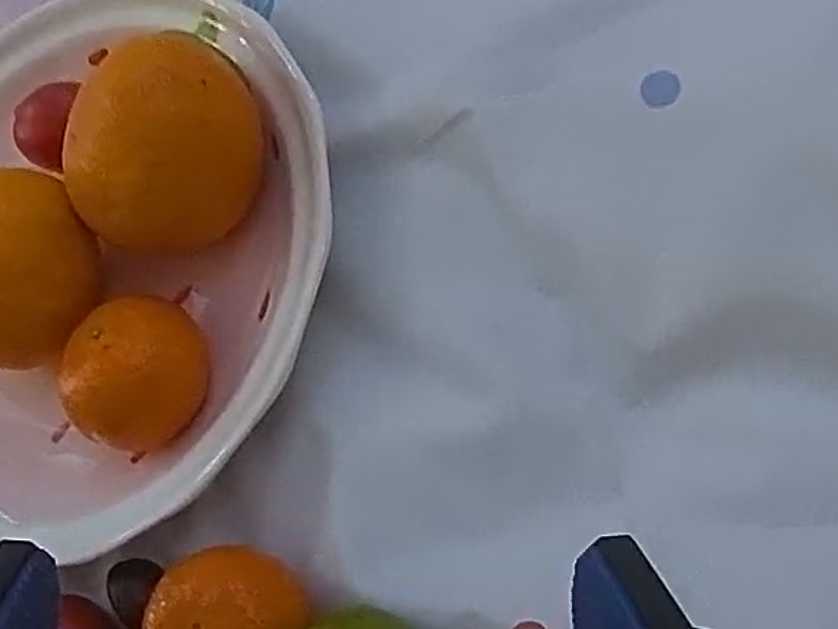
- the orange seen at x=163, y=137 breadth: 0.06 metres.
